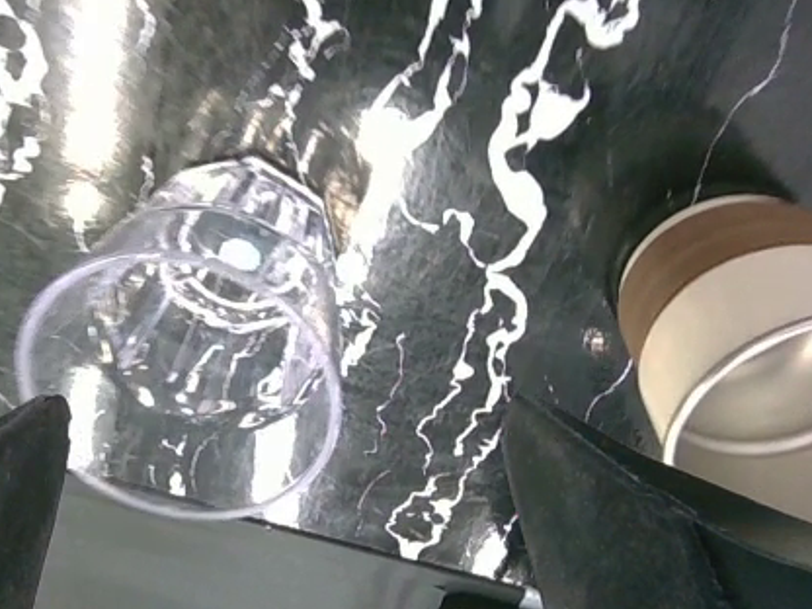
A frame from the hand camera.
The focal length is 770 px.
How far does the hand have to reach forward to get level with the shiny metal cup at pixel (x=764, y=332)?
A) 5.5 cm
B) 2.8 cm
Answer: B) 2.8 cm
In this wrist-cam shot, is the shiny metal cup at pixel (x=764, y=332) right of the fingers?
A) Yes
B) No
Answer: A) Yes
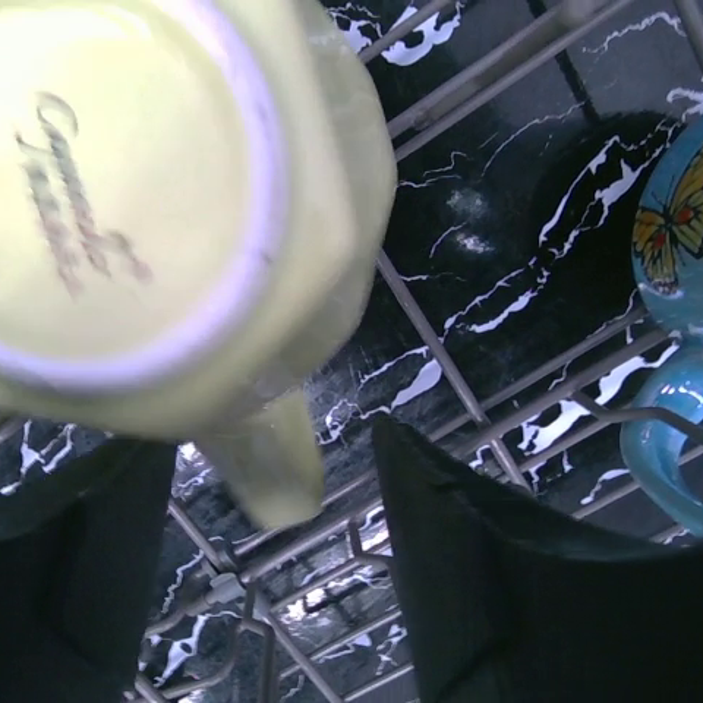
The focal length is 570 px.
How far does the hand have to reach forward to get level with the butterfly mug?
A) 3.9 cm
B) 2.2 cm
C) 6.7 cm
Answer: A) 3.9 cm
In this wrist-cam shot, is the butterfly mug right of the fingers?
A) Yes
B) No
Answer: A) Yes
